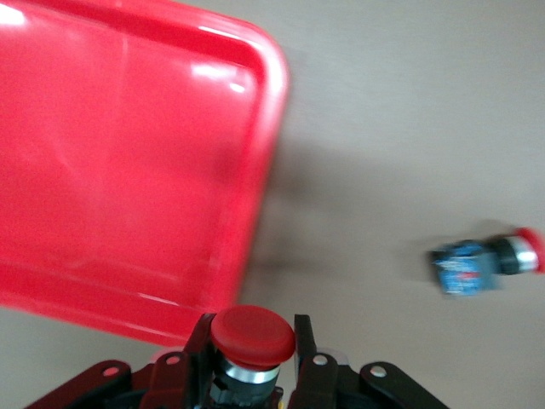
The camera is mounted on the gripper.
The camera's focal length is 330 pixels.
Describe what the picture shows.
A black gripper is near a red-capped button-like object by a shiny red tray on a grey surface, with another red-capped object lying off to the right.

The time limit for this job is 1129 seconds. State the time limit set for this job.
The time limit is 1129 seconds.

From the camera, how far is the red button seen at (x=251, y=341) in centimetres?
13.3 cm

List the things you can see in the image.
A red tray, two red-capped button-like objects, a small blue item and a black gripper are in view.

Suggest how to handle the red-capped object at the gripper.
Grip it gently by its sides.

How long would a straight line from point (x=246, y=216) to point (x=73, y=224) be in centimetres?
16.1 cm

